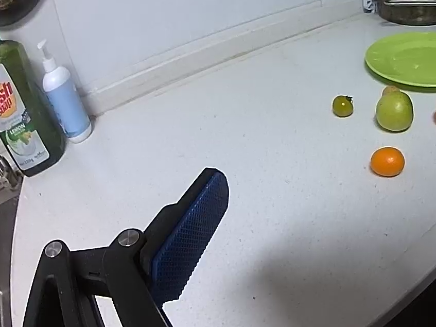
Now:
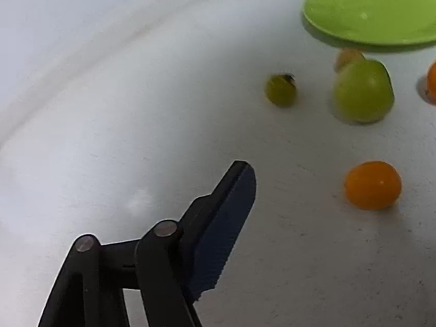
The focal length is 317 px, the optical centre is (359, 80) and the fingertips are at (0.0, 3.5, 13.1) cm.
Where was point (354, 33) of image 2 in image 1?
[400, 77]
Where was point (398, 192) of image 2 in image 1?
[401, 168]
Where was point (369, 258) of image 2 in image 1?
[377, 200]
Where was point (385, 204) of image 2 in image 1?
[392, 172]
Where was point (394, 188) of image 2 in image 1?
[399, 163]
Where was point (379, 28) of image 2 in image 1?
[418, 74]
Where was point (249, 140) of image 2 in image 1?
[317, 131]
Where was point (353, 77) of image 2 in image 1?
[388, 100]
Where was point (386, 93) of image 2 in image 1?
[407, 114]
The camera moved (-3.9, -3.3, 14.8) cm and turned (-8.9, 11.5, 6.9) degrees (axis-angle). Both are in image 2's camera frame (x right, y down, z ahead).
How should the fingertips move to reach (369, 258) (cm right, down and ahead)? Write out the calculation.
Match in image 1: (377, 200)
Lens distortion: too large to triangulate
Estimated depth ≈ 17.2 cm
Right of the camera ≈ 0.7 cm
Down from the camera ≈ 10.9 cm
From the fingertips = (right, down, depth) − fingertips = (0.7, 10.9, 17.2) − (0.0, 3.5, 13.1) = (0.7, 7.4, 4.1) cm
If I closed now, would that point be between the fingertips? no
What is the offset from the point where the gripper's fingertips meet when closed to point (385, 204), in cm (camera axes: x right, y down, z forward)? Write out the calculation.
Match in image 1: (392, 172)
Lens distortion: small
Without the rotation = (392, 172) rotated by (8.9, -11.5, -6.9) degrees = (336, 120)
Shift in y = 120 − 204 = -84 px
Pixels from centre = 120 − 80 = 40 px
Depth = (focal length × move down − pixels from centre × move ahead) / shift = (317 × (-3.3) − 40 × 14.8) / (-84) = (-1046.1 − 592) / (-84) = -1638.1 / (-84) = 19.5 cm
Right of the camera ≈ 1.7 cm
Down from the camera ≈ 8.1 cm
From the fingertips = (right, down, depth) − fingertips = (1.7, 8.1, 19.5) − (0.0, 3.5, 13.1) = (1.7, 4.6, 6.4) cm
If I closed now, would that point be between the fingertips? no
